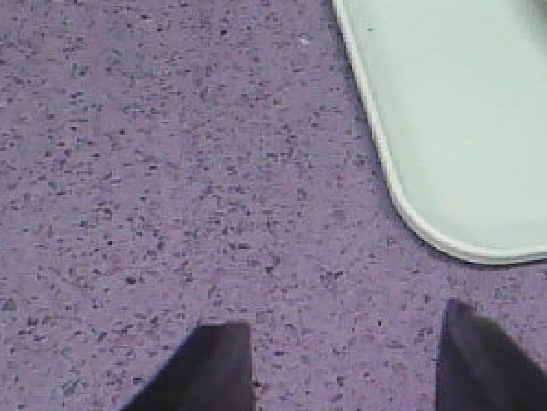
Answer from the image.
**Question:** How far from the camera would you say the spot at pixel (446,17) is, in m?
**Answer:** 0.37 m

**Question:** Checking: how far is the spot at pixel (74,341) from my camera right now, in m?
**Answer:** 0.29 m

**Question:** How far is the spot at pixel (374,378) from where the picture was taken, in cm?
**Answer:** 28 cm

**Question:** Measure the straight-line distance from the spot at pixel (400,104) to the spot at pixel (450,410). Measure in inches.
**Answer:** 10 in

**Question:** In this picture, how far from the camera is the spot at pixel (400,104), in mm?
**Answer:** 343 mm

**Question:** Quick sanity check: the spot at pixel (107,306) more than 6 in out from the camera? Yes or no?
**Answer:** yes

